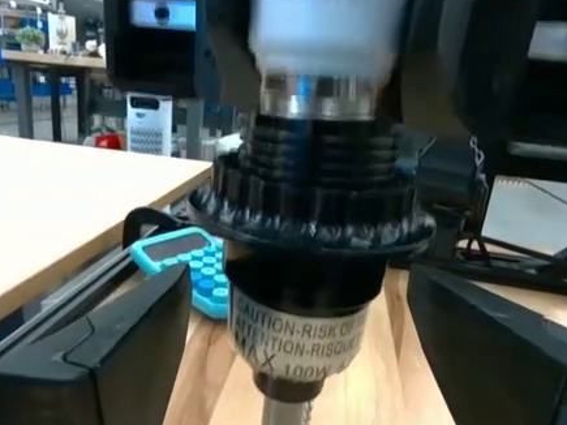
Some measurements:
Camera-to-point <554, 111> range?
0.141 metres.

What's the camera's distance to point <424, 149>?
0.531 metres.

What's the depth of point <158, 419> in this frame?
0.084 metres.

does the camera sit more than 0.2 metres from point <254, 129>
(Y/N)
N.

